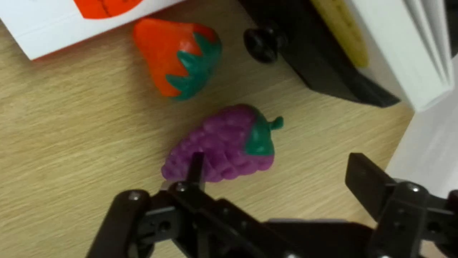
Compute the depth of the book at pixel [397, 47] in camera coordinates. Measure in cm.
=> From the lens, the book at pixel [397, 47] is about 7.7 centimeters away.
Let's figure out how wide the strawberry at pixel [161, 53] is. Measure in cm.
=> Width-wise, the strawberry at pixel [161, 53] comes in at 4.1 centimeters.
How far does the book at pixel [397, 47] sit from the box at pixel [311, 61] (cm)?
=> distance from the box at pixel [311, 61] to the book at pixel [397, 47] is roughly 6.6 centimeters
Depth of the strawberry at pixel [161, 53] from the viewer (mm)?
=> The camera sees the strawberry at pixel [161, 53] at a depth of 133 millimeters.
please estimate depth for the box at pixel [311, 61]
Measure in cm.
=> From the viewpoint of this photo, the box at pixel [311, 61] is 14.2 centimeters away.
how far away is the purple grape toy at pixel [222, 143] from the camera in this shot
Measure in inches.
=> The purple grape toy at pixel [222, 143] sits 6.4 inches from the camera.
